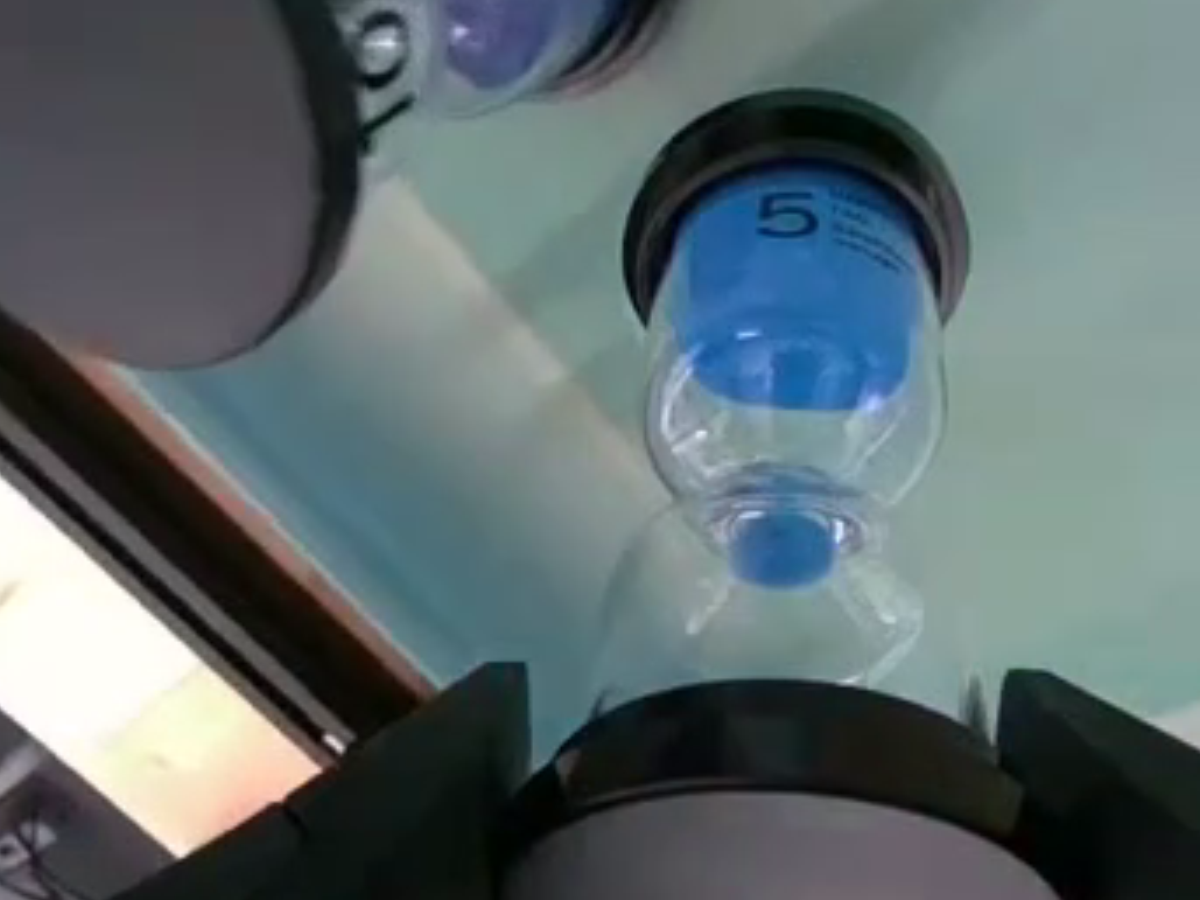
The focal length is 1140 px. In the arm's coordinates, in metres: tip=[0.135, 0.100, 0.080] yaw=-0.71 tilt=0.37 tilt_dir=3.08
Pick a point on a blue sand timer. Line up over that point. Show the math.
Blue sand timer: pixel (788, 369)
Where the gripper would land: (892, 334)
Error right in the picture ≈ -0.005 m
Error up in the picture ≈ 0.022 m (as if seen from straight overhead; perspective puts the point's pixel below the landing spot)
Picture right, in the arm's axes = (cos(yaw), sin(yaw)) = (cos(-0.71), sin(-0.71)) = (0.758, -0.652)
Picture up, in the arm's axes = (-sin(yaw), cos(yaw)) = (0.652, 0.758)
Move = error right · picture right + error up · picture up = -0.005 · (0.758, -0.652) + 0.022 · (0.652, 0.758) = (0.011, 0.020) m
New position = tip + move = (0.135, 0.100) + (0.011, 0.020) = (0.146, 0.120) m
Distance to move = √(0.011² + 0.020²) = 0.023 m
Already lined up (within 0.02 m)? 0.023 ≥ 0.02, so no
